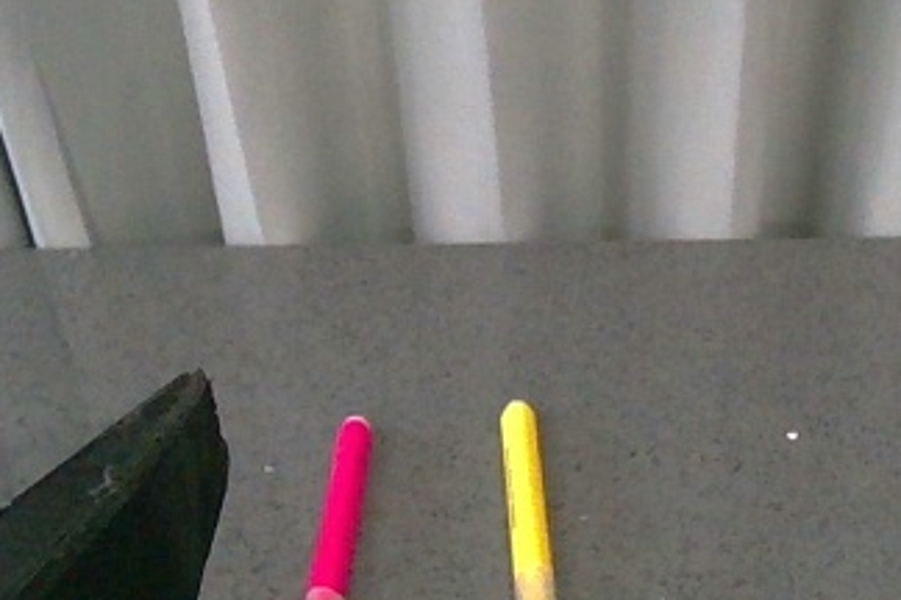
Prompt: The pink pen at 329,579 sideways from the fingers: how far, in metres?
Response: 0.102 m to the left

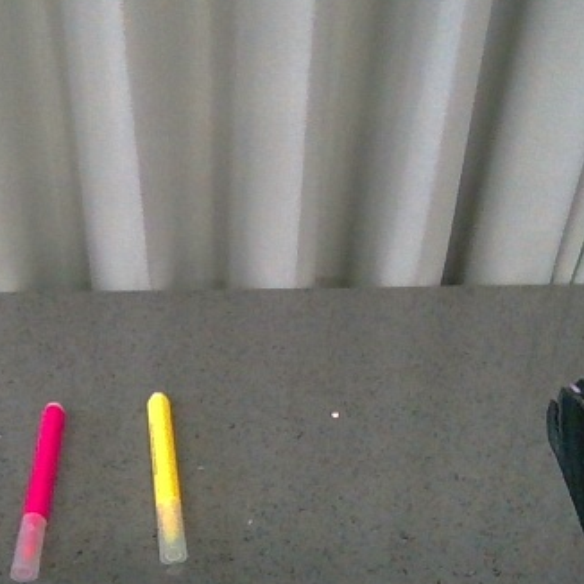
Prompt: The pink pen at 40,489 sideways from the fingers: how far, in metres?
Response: 0.102 m to the left

